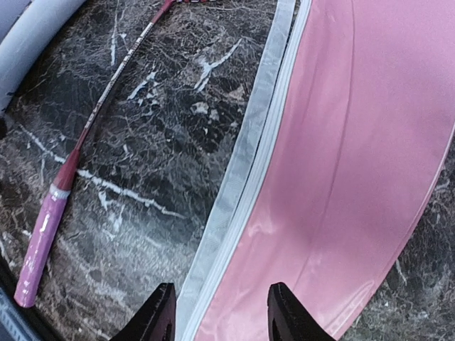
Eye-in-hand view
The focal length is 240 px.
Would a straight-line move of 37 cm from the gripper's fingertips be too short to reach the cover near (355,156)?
Nope.
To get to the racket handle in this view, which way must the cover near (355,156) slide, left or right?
Left.
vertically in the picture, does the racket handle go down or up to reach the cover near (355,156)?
Up.
